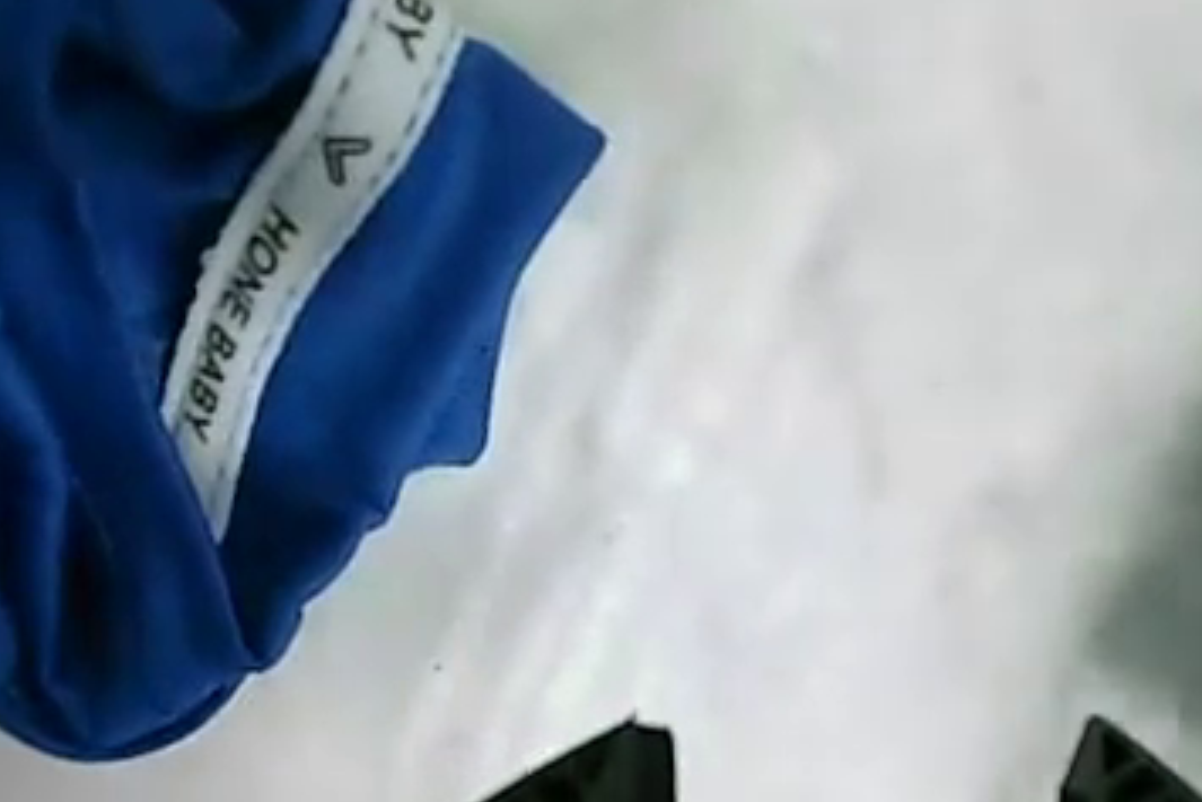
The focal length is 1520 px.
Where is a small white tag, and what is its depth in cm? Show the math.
Location: (363, 116)
Edge pixels: (227, 216), (327, 266)
Size in pixels = sqrt((327 - 227)**2 + (266 - 216)**2) = 112 px
Actual size ~ 1.0 cm
Depth = focal length * actual size / size in pixels = 1520 * 1.0 / 112 = 13.6 cm
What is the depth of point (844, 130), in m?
0.160
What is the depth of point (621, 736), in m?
0.132
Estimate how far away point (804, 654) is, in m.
0.190
